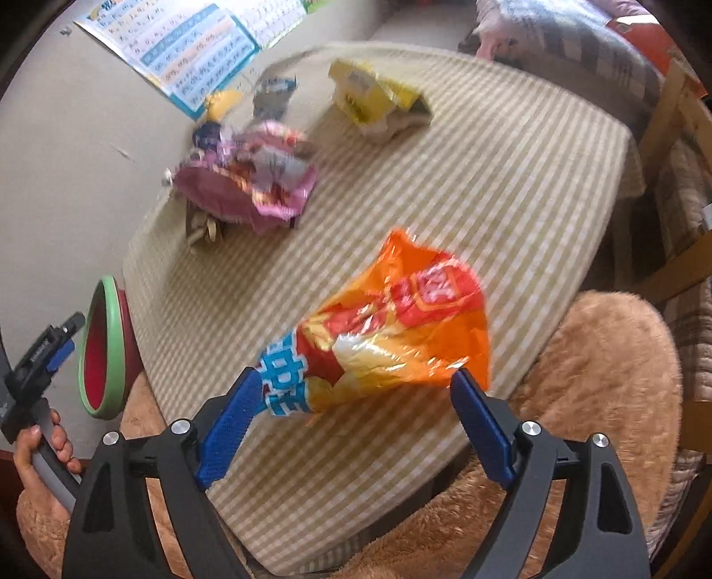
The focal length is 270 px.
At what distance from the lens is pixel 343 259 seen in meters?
0.19

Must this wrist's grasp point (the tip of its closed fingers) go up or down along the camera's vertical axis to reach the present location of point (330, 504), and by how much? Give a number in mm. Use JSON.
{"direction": "down", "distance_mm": 102}

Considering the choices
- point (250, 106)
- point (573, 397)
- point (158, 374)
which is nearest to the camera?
point (573, 397)

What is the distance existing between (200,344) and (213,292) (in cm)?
5.0

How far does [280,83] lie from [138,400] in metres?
0.43

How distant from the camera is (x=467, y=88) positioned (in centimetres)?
19.5

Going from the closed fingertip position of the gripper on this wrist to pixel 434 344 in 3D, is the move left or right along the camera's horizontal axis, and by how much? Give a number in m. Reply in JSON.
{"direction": "right", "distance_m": 0.036}

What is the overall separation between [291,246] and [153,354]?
21.6 centimetres

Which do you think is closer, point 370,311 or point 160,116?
point 370,311

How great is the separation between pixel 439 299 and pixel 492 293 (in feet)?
0.15

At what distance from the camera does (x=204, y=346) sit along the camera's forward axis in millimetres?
220

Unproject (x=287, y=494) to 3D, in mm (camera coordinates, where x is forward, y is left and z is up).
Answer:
(159, 51, -142)

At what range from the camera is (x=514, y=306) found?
5.60 inches

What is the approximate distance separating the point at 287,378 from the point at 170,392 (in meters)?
0.20

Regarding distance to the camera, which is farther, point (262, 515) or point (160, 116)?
point (160, 116)

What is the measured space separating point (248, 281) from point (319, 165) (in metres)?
0.12

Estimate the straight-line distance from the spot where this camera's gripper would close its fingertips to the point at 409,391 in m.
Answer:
0.04

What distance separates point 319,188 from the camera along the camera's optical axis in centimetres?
21.7

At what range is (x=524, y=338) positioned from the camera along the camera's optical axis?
13.6 cm

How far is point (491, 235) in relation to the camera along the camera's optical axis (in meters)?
0.16

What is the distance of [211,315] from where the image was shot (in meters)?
0.23

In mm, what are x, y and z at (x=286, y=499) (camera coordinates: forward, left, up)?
(158, 52, -146)

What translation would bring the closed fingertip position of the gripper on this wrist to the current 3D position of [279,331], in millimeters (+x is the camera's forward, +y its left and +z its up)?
(65, 58, 14)

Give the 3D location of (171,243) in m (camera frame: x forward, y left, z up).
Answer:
(0.289, 0.238, 0.073)

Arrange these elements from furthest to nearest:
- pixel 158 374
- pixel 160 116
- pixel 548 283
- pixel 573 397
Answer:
pixel 160 116 → pixel 158 374 → pixel 548 283 → pixel 573 397

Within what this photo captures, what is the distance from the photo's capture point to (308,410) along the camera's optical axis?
126 millimetres

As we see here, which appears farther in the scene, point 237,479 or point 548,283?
point 237,479
